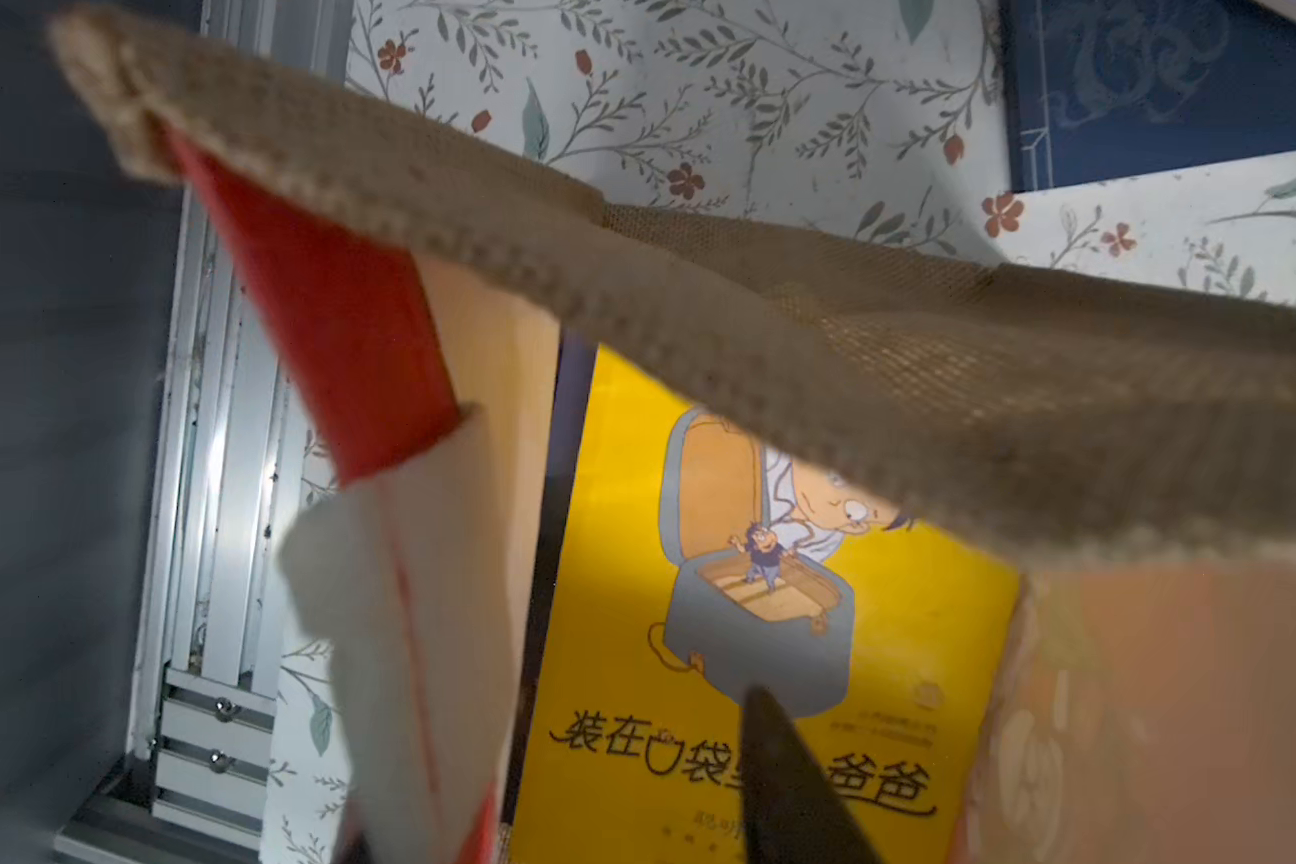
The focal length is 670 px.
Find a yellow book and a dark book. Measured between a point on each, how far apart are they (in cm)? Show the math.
Yellow book: at (738, 573), depth: about 22.9 cm
Dark book: at (1158, 77), depth: about 25.0 cm
Gap across the image: about 23.1 cm
Depth gap = 25.0 - 22.9 = 2.1 cm
Distance = sqrt(gap across the image^2 + depth gap^2) = sqrt(23.1^2 + 2.1^2) = 23.2 cm
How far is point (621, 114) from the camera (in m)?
0.286
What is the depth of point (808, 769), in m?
0.078
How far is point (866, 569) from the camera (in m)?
0.223
